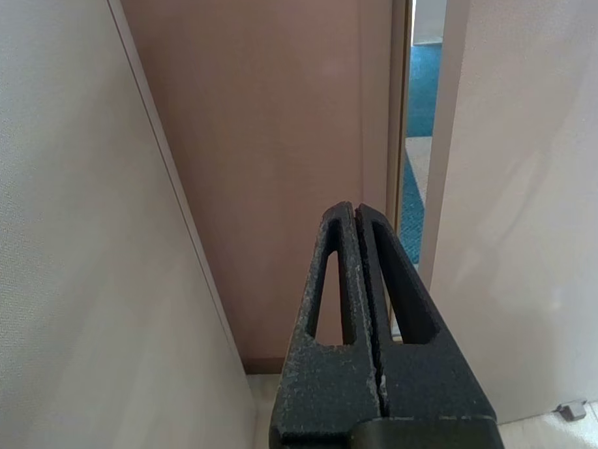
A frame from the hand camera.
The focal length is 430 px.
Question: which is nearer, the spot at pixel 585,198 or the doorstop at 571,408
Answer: Pretty sure it's the spot at pixel 585,198.

